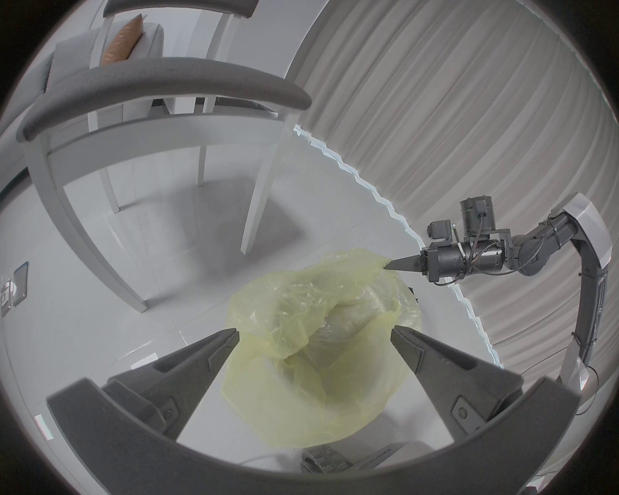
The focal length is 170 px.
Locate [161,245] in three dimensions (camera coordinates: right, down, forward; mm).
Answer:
(-436, -12, 391)

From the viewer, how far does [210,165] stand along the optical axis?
0.670 meters

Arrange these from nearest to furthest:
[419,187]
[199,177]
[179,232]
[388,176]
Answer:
[179,232] → [199,177] → [419,187] → [388,176]

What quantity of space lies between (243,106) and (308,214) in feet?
5.480

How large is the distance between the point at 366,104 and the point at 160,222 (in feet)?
5.330

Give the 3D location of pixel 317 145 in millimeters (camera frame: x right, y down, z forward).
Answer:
(67, -1023, 1490)

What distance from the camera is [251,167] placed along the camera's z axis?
2.603 feet

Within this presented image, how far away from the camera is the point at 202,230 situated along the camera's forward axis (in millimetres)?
480

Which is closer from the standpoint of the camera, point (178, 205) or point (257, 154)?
point (178, 205)

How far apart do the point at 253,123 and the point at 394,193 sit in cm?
136.8

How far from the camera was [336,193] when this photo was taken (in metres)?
1.021

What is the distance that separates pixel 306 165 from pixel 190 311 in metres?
1.069

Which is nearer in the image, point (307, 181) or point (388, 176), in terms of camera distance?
point (307, 181)

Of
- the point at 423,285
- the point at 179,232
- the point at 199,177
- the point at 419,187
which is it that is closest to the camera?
the point at 179,232

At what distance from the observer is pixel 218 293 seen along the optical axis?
40.5 cm

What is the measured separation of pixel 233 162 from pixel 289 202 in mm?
376

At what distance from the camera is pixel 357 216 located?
961 mm

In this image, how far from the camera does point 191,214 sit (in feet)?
1.611

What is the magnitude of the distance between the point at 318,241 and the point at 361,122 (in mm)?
1242

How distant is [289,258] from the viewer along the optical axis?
22.62 inches

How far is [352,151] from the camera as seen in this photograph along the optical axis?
1.305 meters

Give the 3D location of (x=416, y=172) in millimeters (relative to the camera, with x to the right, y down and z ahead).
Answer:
(829, -598, 1101)

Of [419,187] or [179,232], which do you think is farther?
[419,187]
